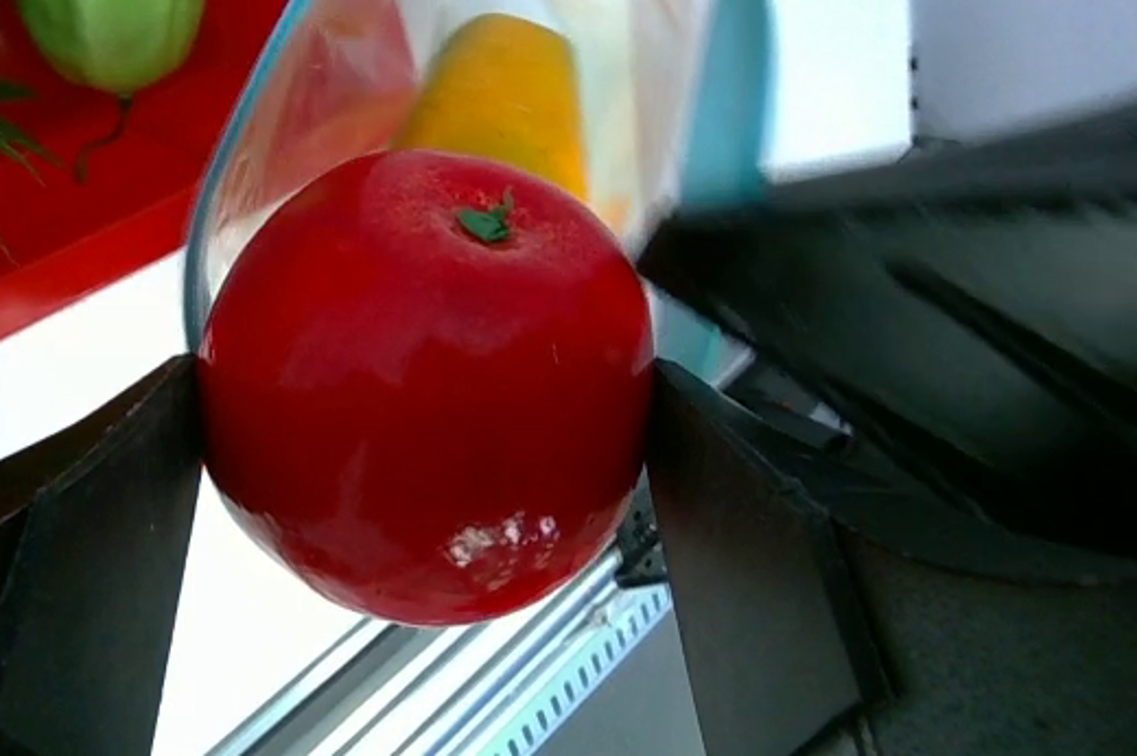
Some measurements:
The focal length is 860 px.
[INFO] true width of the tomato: 3 in
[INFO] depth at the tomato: 4 in
